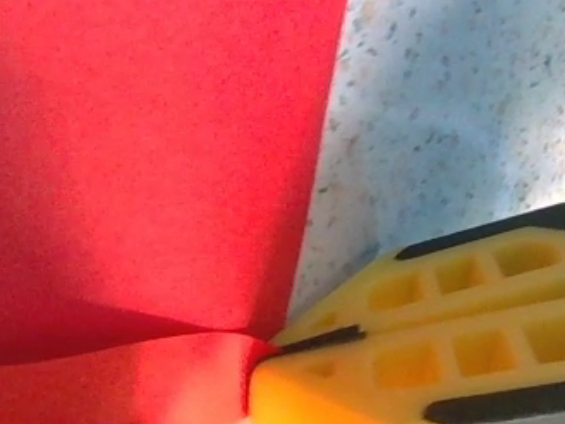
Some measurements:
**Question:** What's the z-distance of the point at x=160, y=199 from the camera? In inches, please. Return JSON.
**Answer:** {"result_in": 3.9}

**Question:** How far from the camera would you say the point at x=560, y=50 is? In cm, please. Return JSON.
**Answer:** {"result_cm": 20.2}

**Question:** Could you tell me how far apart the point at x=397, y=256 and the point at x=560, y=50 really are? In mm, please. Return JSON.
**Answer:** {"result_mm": 100}

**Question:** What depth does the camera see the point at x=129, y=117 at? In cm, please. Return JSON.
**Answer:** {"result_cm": 9.3}

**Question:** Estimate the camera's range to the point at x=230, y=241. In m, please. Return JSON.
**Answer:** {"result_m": 0.114}

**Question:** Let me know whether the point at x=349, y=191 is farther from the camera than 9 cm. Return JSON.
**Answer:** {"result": true}

